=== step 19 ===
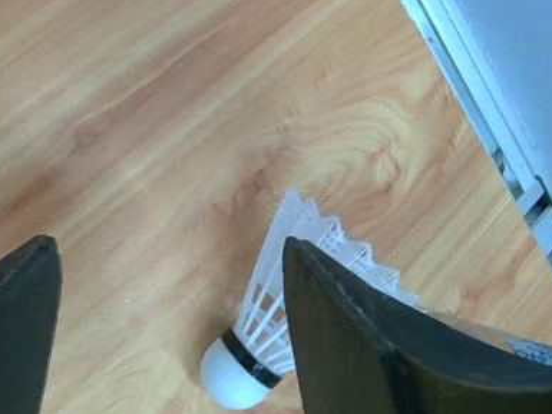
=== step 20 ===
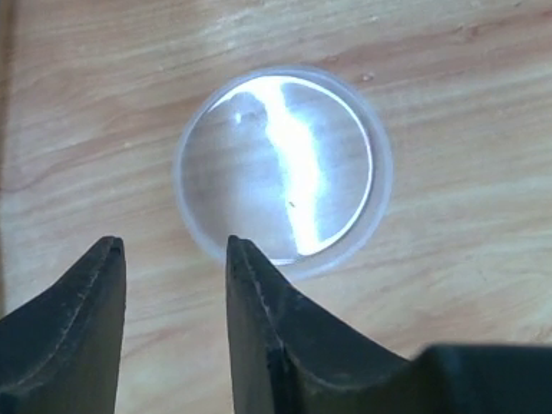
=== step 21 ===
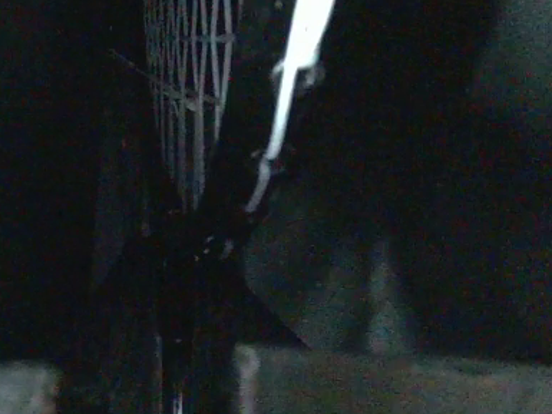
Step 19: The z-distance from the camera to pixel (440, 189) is 11.6 inches.
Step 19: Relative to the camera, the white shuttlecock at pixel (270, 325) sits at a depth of 8.6 inches.
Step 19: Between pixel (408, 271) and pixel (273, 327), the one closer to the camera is pixel (273, 327).
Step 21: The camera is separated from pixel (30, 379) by 1.4 inches.
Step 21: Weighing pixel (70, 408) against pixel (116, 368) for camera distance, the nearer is pixel (70, 408).
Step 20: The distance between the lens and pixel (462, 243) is 8.3 inches.
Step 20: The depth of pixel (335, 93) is 7.6 inches.
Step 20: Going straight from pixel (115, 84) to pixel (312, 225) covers 3.0 inches.
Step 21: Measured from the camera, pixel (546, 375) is 1.4 inches away.
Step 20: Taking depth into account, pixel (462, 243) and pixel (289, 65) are 3.2 inches apart.
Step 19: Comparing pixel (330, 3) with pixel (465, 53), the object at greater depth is pixel (465, 53).
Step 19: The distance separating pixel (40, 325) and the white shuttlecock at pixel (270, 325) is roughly 4.2 inches.
